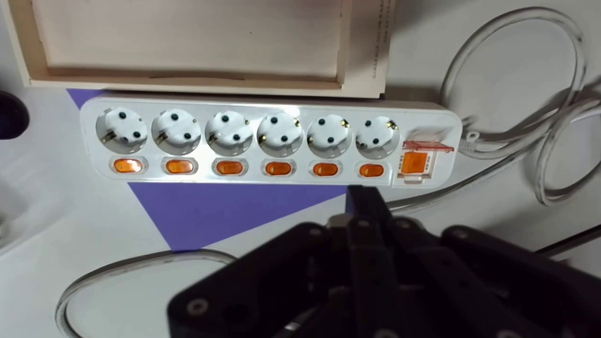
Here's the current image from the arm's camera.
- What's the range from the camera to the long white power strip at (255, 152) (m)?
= 0.297
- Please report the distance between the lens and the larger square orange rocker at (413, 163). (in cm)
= 31.7
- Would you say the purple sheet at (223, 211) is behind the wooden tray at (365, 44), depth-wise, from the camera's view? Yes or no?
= yes
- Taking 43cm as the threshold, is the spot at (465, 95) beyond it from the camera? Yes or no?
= no
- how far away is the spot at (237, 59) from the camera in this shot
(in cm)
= 30.2
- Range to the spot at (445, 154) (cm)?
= 31.4
